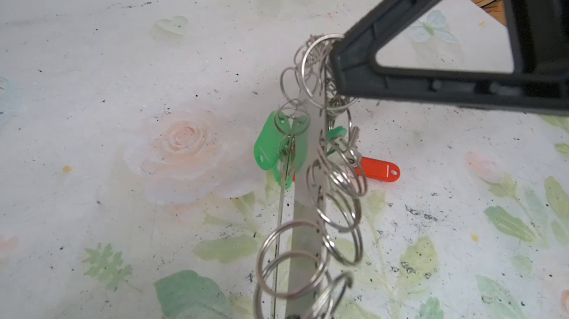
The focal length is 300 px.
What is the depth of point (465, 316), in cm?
23.8
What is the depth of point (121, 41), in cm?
32.1
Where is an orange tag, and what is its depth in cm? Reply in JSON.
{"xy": [382, 170], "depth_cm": 28.9}
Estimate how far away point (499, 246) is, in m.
0.281
